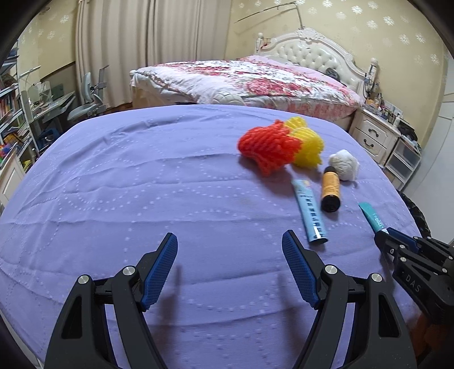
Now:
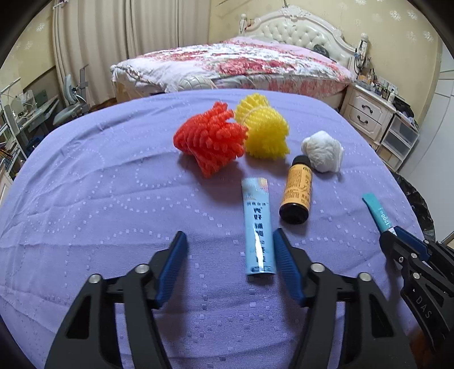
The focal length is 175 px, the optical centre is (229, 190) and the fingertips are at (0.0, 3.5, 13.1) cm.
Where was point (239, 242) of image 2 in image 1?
[296, 221]
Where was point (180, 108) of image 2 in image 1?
[225, 119]
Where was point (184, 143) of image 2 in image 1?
[249, 147]
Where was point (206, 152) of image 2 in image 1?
[268, 156]
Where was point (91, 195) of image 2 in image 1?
[156, 180]
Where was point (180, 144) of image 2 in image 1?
[244, 147]
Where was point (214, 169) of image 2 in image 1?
[275, 169]
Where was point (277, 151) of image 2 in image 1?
[314, 162]
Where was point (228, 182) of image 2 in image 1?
[281, 181]
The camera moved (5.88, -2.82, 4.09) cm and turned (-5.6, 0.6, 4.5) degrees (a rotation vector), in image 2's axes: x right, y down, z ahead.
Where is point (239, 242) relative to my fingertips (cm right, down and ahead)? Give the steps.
In image 1: (296, 221)
Lens distortion: too large to triangulate
Estimated depth ≈ 12.2 cm
Right of the camera = (x - centre x) × depth / focal length = (239 - 229) × 12.2 / 175 = 0.7 cm
Down from the camera = (y - centre y) × depth / focal length = (242 - 190) × 12.2 / 175 = 3.6 cm
From the fingertips = (right, down, depth) - fingertips = (0.7, 3.6, 12.2) - (0.0, 3.5, 13.1) = (0.7, 0.1, -0.9) cm
Between the fingers? yes
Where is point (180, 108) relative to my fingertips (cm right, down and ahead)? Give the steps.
In image 1: (225, 119)
Lens distortion: too large to triangulate
Estimated depth ≈ 25.9 cm
Right of the camera ≈ -8.1 cm
Down from the camera ≈ -13.6 cm
From the fingertips = (right, down, depth) - fingertips = (-8.1, -13.6, 25.9) - (0.0, 3.5, 13.1) = (-8.1, -17.1, 12.8) cm
Between the fingers? no
